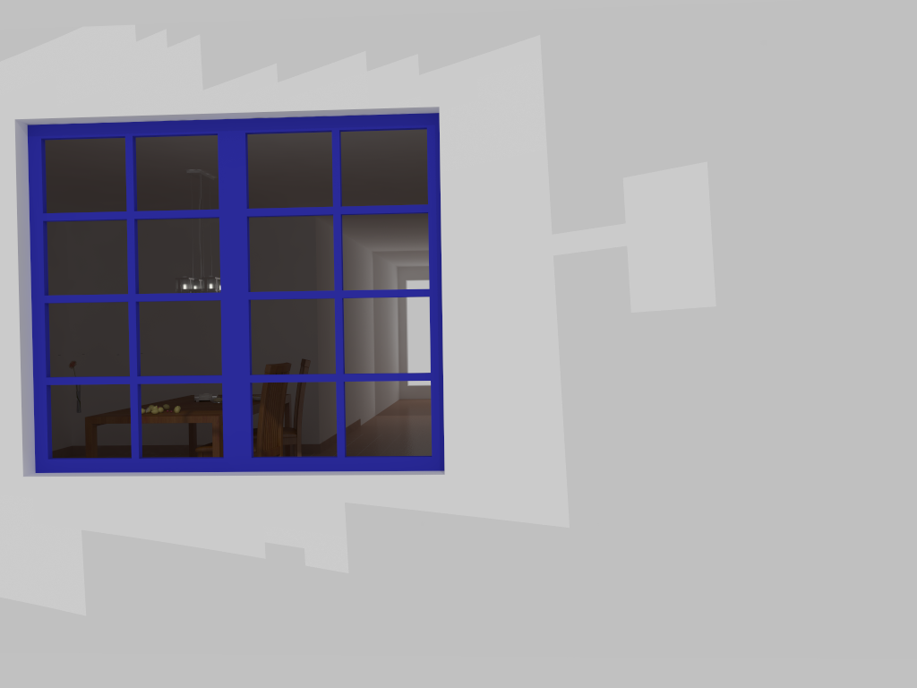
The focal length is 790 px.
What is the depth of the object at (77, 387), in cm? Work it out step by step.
Edges: (72, 360), (80, 412)
Physical size ≈ 37.0 cm
Size in pixels = √((80 - 72)² + (412 - 360)²) = 53 px
Distance = focal length · physical size / size in pixels = 790 · 37.0 / 53 = 551.5 cm
